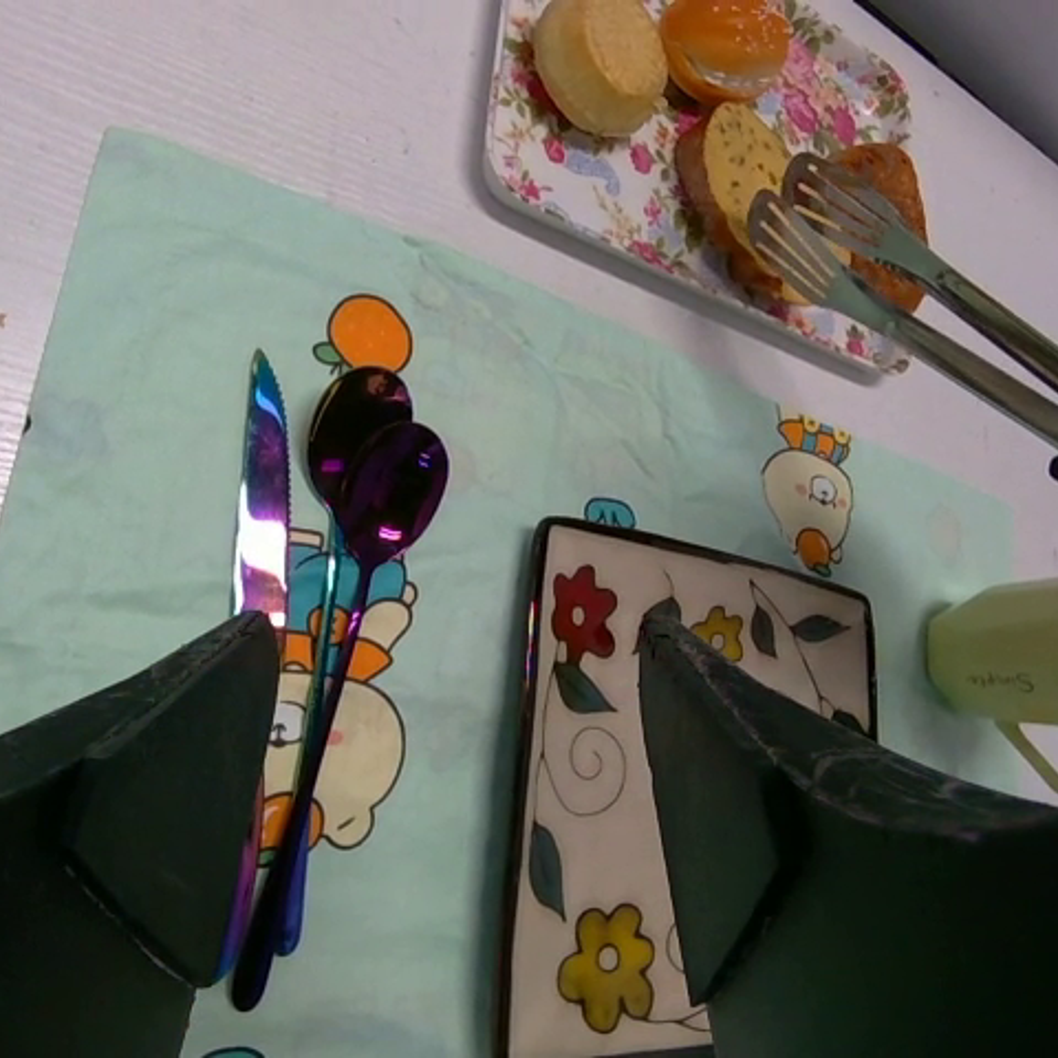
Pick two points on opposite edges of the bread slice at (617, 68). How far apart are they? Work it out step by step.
Real size ~ 6.0 cm
Edges: (536, 68), (666, 68)
Size in pixels = 666 - 536 = 130 px
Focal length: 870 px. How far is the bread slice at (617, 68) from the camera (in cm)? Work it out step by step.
Distance from the camera = focal length * real size / size in pixels = 870 * 6.0 / 130 = 40.2 cm
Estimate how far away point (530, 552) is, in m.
0.365
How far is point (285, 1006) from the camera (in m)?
0.290
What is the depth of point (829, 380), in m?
0.488
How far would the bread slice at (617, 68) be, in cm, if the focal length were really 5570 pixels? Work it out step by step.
Distance from the camera = focal length * real size / size in pixels = 5570 * 6.0 / 130 = 257.1 cm
